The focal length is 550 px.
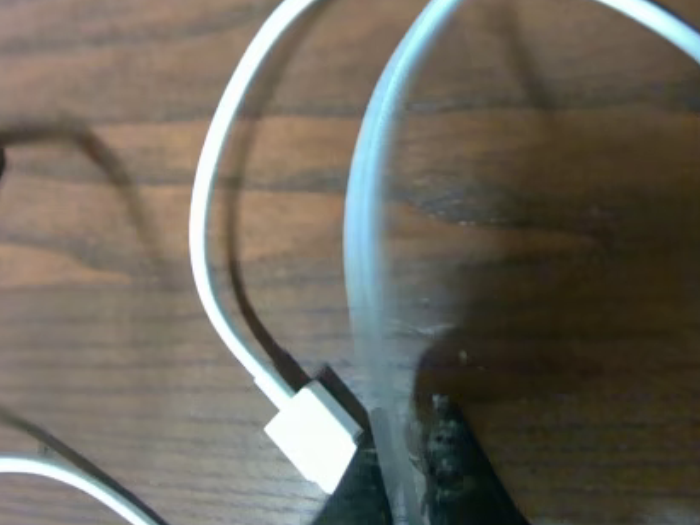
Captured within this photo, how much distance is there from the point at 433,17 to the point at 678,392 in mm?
77

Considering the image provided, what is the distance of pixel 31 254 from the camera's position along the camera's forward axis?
0.145 metres

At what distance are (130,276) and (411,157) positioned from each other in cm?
7.2

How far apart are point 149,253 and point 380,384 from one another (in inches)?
2.42

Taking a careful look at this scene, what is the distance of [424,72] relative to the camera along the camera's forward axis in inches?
3.96

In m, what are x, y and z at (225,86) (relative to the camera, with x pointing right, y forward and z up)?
(-0.026, 0.119, 0.037)

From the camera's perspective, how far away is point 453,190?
99 mm

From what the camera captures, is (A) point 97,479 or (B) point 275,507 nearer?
(B) point 275,507

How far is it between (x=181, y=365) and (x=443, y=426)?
0.220 feet

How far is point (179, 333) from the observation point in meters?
0.126

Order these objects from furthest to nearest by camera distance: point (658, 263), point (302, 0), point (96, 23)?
point (96, 23)
point (302, 0)
point (658, 263)

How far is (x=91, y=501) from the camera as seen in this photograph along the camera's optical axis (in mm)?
139

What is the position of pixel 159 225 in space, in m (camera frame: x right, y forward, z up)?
(-0.042, 0.128, 0.008)

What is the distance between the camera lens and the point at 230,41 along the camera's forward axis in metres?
0.118

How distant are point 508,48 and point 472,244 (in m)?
0.035

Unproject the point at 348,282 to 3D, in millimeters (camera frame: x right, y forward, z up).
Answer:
(0, 108, -4)

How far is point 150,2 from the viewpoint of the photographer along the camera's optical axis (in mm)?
127

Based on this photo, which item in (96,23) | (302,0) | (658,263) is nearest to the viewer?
(658,263)

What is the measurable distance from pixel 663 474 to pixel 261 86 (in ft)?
0.339

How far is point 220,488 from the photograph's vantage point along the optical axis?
4.85 inches

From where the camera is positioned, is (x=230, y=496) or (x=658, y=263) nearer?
(x=658, y=263)

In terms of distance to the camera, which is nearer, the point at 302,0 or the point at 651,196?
the point at 651,196

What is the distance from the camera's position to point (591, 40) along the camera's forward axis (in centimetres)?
8.8
